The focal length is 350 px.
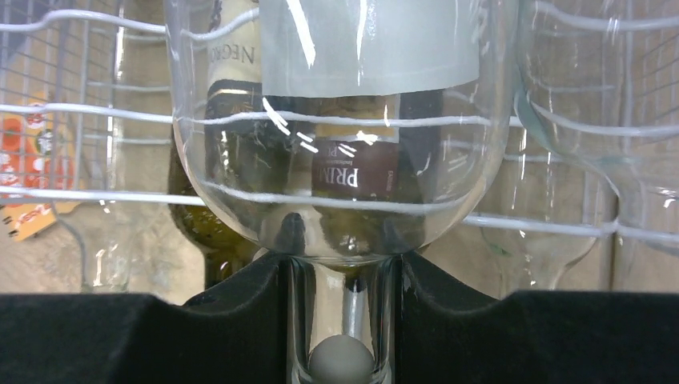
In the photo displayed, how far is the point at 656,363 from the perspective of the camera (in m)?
0.031

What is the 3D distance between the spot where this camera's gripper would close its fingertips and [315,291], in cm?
5.2

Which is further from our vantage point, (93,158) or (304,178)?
(93,158)

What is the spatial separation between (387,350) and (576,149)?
0.203 meters

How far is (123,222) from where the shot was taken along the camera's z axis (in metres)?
0.283

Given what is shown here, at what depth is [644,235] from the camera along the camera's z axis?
226mm

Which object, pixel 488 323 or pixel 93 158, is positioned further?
pixel 93 158

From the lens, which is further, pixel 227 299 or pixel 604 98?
pixel 604 98

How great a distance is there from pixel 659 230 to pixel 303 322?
0.251m

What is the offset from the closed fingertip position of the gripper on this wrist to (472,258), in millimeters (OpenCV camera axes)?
(89, 27, 92)

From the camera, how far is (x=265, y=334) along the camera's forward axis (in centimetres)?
7.9

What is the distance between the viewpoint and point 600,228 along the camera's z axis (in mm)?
229

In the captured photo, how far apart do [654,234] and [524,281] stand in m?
0.088

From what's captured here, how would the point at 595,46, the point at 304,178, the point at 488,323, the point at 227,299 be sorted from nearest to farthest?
the point at 488,323, the point at 227,299, the point at 304,178, the point at 595,46

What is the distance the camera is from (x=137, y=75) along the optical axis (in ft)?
0.908

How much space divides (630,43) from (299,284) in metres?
0.265

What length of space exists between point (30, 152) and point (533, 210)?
0.396 meters

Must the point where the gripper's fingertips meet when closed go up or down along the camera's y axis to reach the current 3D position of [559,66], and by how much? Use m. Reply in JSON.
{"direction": "up", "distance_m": 0.102}

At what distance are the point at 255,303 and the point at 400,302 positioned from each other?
0.046 metres

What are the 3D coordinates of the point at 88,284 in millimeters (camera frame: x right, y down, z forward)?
(-215, 72, 287)

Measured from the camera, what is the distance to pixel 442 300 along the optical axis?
7.2cm

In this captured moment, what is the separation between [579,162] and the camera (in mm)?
229

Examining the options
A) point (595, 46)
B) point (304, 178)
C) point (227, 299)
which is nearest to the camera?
point (227, 299)

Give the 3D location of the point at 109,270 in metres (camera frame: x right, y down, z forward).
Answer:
(-0.196, 0.060, 0.285)

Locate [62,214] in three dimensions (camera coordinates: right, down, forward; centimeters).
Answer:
(-23.5, 1.3, 28.4)

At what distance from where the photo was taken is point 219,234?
0.645 ft

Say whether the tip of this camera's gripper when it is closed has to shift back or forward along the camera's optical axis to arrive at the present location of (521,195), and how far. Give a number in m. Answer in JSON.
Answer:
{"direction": "forward", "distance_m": 0.082}
